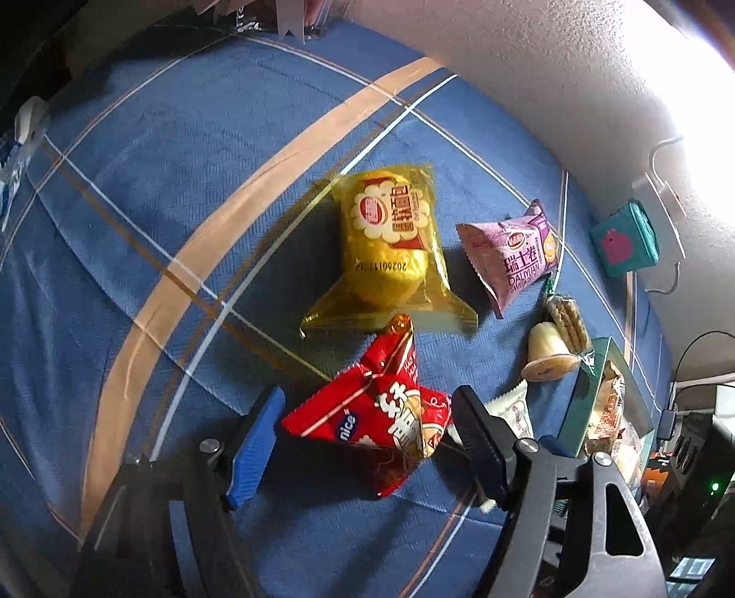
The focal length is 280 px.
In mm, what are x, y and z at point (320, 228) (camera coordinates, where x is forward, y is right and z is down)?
(160, -27, -51)

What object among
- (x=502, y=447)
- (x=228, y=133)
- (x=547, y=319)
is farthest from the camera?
(x=547, y=319)

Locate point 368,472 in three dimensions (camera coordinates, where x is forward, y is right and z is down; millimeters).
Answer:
(140, 1, 87)

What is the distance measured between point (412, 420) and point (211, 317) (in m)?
0.111

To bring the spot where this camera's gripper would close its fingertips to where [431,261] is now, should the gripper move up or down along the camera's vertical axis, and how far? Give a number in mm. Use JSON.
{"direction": "up", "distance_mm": 61}

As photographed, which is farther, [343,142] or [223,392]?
[343,142]

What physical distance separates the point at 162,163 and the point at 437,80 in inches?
11.45

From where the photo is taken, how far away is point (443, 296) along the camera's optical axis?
0.137 m

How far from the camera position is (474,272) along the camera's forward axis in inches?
7.44

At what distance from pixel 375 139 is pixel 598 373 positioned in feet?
0.906

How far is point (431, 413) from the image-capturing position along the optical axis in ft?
0.380

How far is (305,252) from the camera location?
0.155 metres

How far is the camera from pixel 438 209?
7.46 inches

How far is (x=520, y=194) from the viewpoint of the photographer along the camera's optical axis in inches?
8.91

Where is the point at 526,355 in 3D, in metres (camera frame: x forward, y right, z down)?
(0.194, 0.125, 0.031)

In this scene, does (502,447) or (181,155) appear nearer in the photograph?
(502,447)

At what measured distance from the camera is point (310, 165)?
0.541ft

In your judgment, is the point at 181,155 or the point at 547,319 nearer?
the point at 181,155

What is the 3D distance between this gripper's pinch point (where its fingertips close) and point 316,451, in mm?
47

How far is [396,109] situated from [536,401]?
0.275 m

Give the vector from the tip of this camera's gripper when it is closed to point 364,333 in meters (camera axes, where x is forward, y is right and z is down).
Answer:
(0.026, -0.001, -0.025)

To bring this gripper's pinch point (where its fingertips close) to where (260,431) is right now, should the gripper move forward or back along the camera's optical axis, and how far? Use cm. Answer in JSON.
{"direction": "back", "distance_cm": 4.5}

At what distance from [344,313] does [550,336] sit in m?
0.151

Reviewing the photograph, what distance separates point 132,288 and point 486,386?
0.763 ft

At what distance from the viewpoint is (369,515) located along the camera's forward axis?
139 mm

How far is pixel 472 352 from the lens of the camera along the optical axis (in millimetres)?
177

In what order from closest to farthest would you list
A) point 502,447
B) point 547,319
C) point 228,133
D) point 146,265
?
point 502,447 → point 146,265 → point 228,133 → point 547,319
